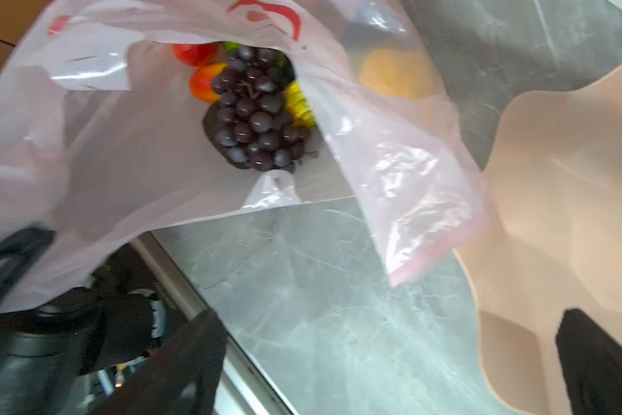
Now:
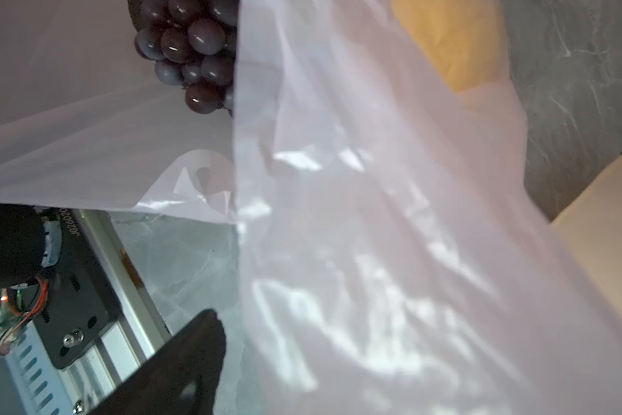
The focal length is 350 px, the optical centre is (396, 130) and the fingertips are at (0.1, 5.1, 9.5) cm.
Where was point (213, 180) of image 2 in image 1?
[282, 182]
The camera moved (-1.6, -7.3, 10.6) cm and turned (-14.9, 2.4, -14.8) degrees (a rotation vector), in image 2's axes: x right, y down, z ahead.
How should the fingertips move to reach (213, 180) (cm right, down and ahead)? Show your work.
Same point in image 1: (282, 182)
Lens distortion: small
Without the rotation = (282, 182) rotated by (14.9, -2.4, 14.8) degrees = (267, 58)
Disparity in y = 58 - 180 = -122 px
Pixels from centre = 58 - 130 = -72 px
Depth = (focal length × move down - pixels from centre × move ahead) / disparity = (350 × (-7.3) - (-72) × 10.6) / (-122) = (-2555 - (-763.2)) / (-122) = -1791.8 / (-122) = 14.7 cm
Right of the camera = (x - centre x) × depth / focal length = (213 - 396) × 14.7 / 350 = -7.7 cm
Down from the camera = (y - centre y) × depth / focal length = (180 - 130) × 14.7 / 350 = 2.1 cm
Offset = (right, down, depth) - fingertips = (-7.7, 2.1, 14.7) - (0.1, 5.1, 9.5) = (-7.8, -3.0, 5.2) cm
Would the fingertips close on that exact spot? no
